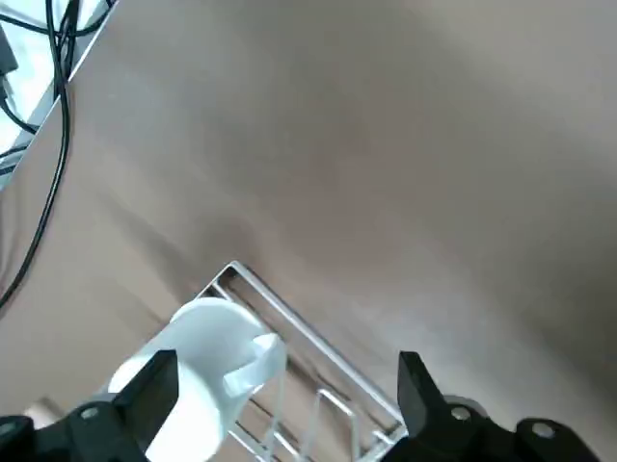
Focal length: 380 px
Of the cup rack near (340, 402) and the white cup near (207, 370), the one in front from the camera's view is the white cup.
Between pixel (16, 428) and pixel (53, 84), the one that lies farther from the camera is pixel (53, 84).
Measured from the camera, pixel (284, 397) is 361 mm away.
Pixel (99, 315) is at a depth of 368 mm.
